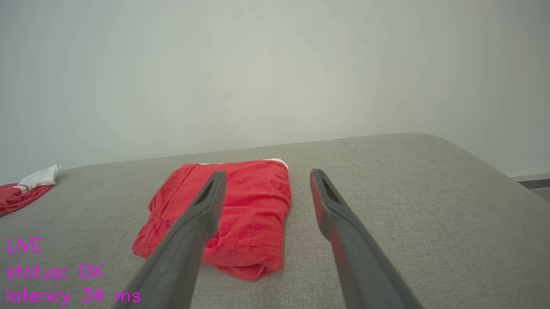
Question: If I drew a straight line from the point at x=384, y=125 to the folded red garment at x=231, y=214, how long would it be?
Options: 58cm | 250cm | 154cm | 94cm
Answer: 58cm

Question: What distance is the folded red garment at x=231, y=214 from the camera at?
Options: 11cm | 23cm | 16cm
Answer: 23cm

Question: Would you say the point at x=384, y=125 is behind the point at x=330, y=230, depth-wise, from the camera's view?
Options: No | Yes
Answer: Yes

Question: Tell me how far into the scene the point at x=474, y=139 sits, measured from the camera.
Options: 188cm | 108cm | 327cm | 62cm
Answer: 62cm

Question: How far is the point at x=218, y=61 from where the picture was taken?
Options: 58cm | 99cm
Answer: 58cm

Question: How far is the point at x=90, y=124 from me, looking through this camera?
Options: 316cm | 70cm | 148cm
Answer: 70cm

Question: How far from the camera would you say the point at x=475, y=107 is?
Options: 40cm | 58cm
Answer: 58cm

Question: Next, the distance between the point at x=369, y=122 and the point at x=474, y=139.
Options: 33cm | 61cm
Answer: 33cm

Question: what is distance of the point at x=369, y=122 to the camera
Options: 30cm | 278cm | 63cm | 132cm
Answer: 63cm

